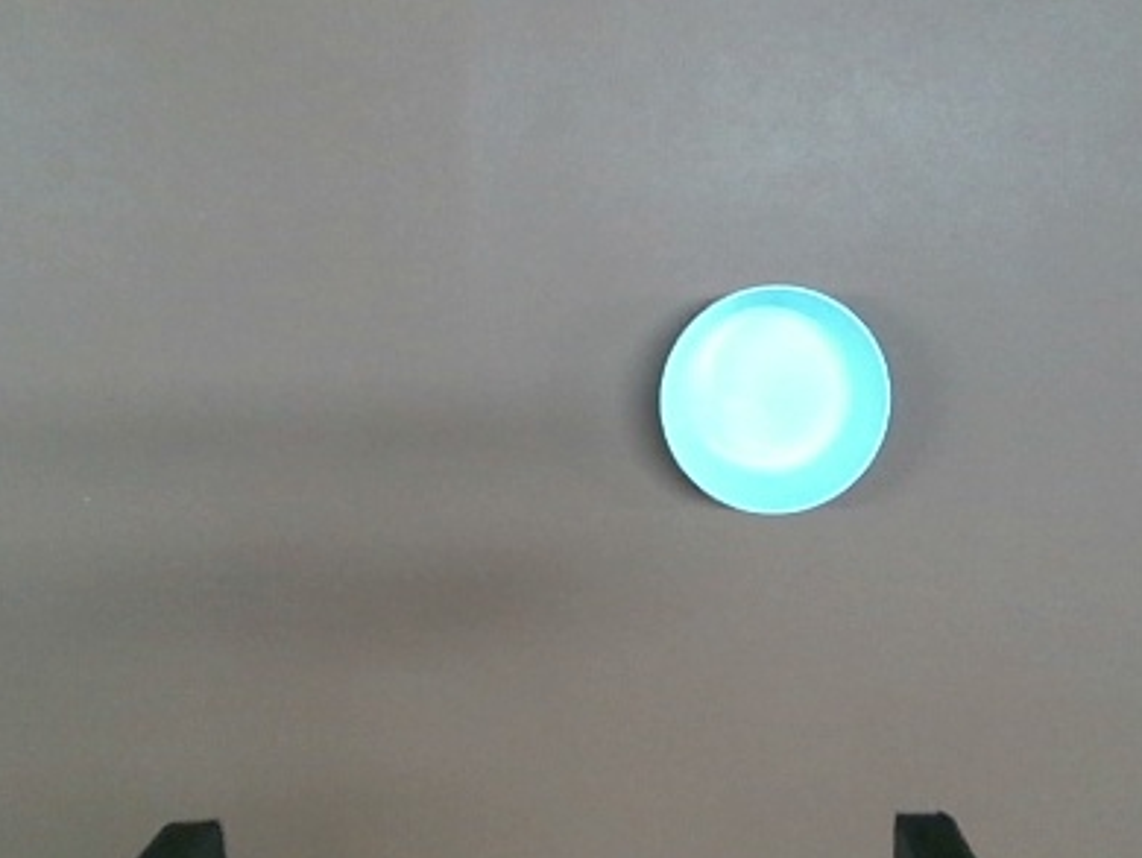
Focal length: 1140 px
Give your best guess for how wide the blue bowl is. I need it in cm. A rough figure will do. 12 cm
Say the depth of the blue bowl. I need it in cm. A rough figure will do. 60 cm
